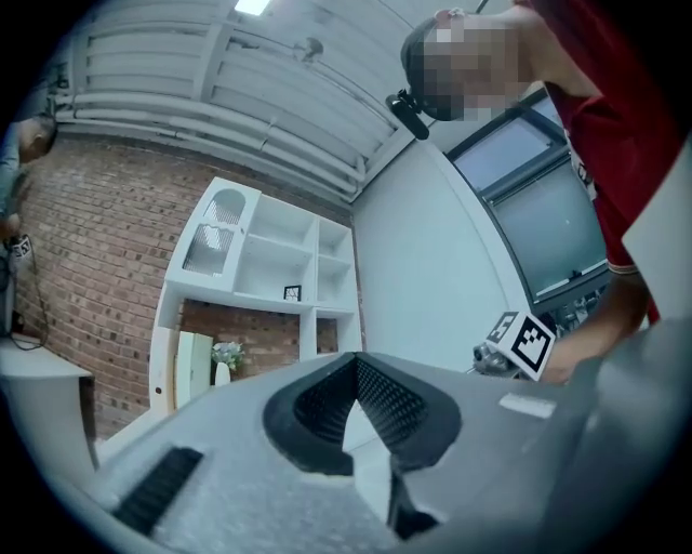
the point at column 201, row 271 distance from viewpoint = 558 millimetres
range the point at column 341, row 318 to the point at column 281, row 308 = 409 millimetres
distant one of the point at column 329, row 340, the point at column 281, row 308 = The point at column 329, row 340
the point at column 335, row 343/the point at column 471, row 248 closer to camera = The point at column 471, row 248
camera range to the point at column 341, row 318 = 1099 millimetres
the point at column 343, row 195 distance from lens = 1671 millimetres
